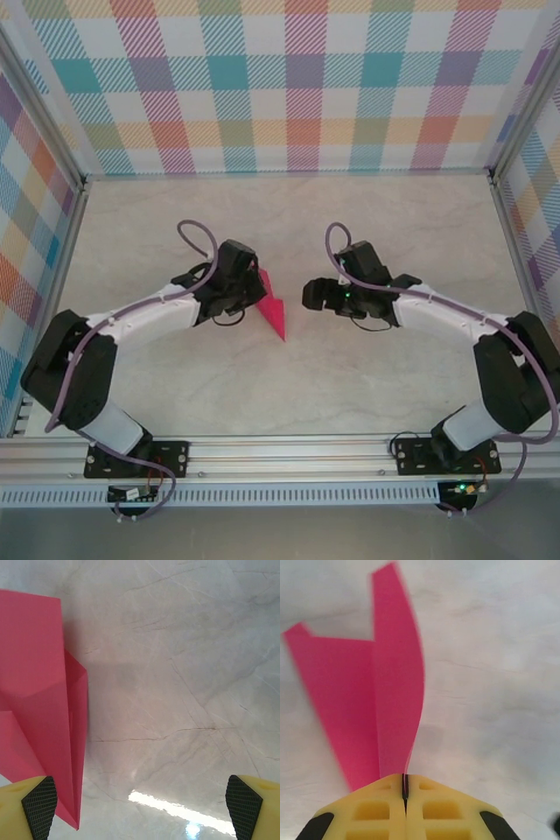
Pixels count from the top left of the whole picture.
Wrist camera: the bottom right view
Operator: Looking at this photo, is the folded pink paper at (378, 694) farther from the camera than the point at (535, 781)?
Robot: no
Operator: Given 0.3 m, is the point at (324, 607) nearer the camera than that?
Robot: yes
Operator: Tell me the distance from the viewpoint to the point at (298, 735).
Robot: about 142 mm
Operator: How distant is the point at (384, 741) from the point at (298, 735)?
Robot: about 61 mm
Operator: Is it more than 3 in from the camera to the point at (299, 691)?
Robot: yes
